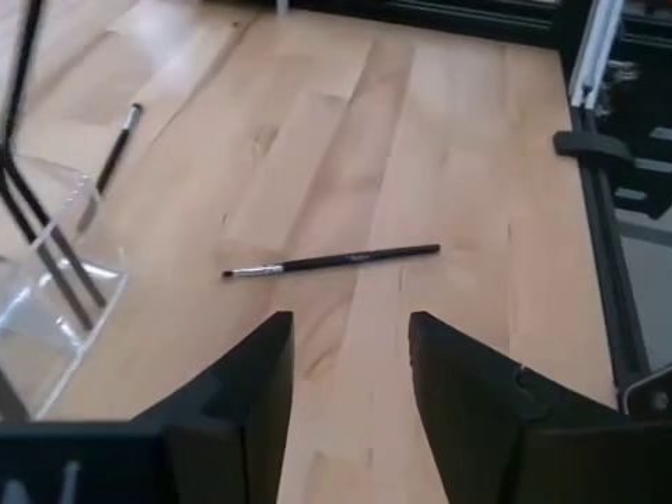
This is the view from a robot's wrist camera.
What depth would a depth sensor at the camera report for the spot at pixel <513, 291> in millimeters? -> 290 millimetres
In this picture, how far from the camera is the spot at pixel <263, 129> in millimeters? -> 376 millimetres
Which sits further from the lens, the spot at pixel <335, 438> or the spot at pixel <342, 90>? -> the spot at pixel <342, 90>
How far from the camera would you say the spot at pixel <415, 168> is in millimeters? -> 359 millimetres
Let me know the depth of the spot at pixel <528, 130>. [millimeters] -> 404 millimetres
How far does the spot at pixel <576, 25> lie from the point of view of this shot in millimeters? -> 474 millimetres
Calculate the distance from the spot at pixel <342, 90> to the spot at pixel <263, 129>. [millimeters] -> 93 millimetres
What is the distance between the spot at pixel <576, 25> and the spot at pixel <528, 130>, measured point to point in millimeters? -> 162 millimetres
